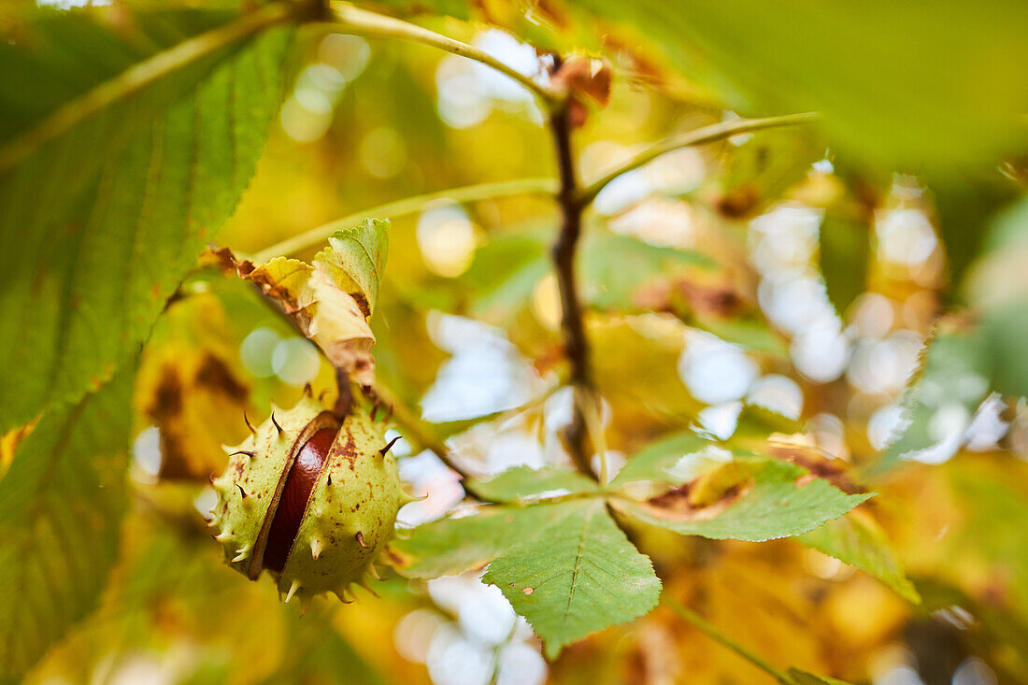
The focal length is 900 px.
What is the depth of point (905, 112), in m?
0.112
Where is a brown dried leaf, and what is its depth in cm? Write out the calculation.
Location: (319, 310)
Edges: (229, 253), (374, 365)
Size in pixels = √((374 - 229)² + (365 - 253)²) = 183 px
Physical size ≈ 4.0 cm
Distance from the camera = focal length × physical size / size in pixels = 900 × 4.0 / 183 = 19.7 cm
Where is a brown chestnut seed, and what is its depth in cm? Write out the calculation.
Location: (296, 498)
Edges: (268, 569), (324, 428)
Size in pixels = √((324 - 268)² + (569 - 428)²) = 152 px
Physical size ≈ 3.7 cm
Distance from the camera = focal length × physical size / size in pixels = 900 × 3.7 / 152 = 21.9 cm
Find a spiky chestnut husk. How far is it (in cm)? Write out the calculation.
Location: (307, 501)
Edges: (254, 579), (355, 415)
Size in pixels = √((355 - 254)² + (579 - 415)²) = 193 px
Physical size ≈ 4.7 cm
Distance from the camera = focal length × physical size / size in pixels = 900 × 4.7 / 193 = 21.9 cm
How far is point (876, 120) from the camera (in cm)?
11.4
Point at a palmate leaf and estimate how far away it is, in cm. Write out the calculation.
Location: (543, 564)
Edges: (394, 542), (658, 590)
Size in pixels = √((658 - 394)² + (590 - 542)²) = 268 px
Physical size ≈ 6.4 cm
Distance from the camera = focal length × physical size / size in pixels = 900 × 6.4 / 268 = 21.5 cm
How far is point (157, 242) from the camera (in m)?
0.238
